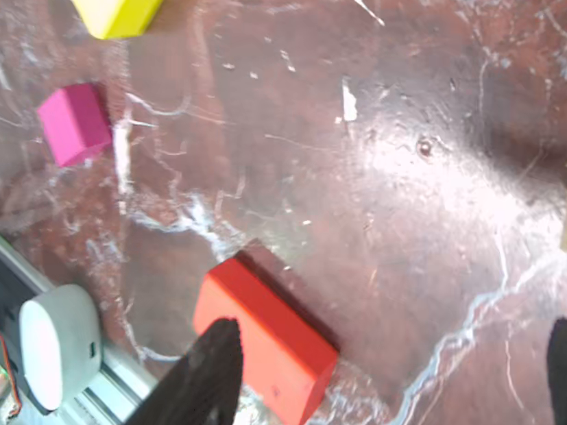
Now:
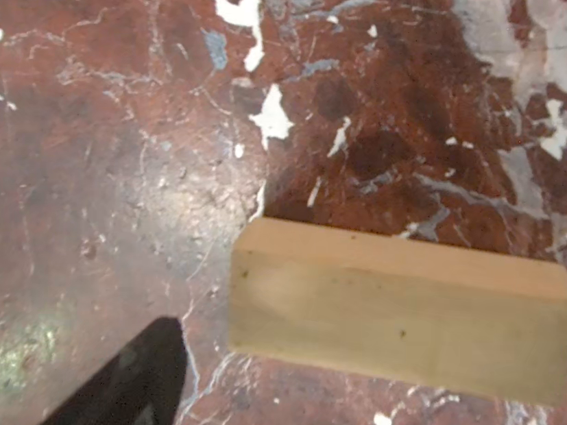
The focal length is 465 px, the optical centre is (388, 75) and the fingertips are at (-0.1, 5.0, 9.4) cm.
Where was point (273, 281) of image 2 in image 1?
out of view
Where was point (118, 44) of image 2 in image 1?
out of view
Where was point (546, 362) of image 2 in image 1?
out of view
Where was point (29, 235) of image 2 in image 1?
[381, 128]
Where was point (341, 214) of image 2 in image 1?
out of view
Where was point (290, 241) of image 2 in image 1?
out of view
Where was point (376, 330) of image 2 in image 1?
out of view
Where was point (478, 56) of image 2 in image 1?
out of view
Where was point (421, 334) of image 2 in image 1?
out of view
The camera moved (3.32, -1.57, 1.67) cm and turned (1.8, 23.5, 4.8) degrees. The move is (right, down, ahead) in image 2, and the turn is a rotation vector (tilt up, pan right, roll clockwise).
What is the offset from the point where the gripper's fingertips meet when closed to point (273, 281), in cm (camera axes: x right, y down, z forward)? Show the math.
Match in image 1: out of view, so can't triangulate
Estimated depth ~ 10.2 cm
Right of the camera ~ -2.5 cm
Down from the camera ~ 4.2 cm
Offset = (right, down, depth) - fingertips = (-2.5, 4.2, 10.2) - (-0.1, 5.0, 9.4) = (-2.4, -0.8, 0.8) cm
Between the fingers? maybe
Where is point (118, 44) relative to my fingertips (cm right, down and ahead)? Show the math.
Match in image 1: out of view, so can't triangulate
Estimated depth ~ 11.2 cm
Right of the camera = (x - centre x) * depth / focal length = (118 - 388) * 11.2 / 465 = -6.5 cm
Down from the camera = (y - centre y) * depth / focal length = (44 - 75) * 11.2 / 465 = -0.7 cm
Offset = (right, down, depth) - fingertips = (-6.5, -0.7, 11.2) - (-0.1, 5.0, 9.4) = (-6.4, -5.7, 1.8) cm
Between the fingers? no
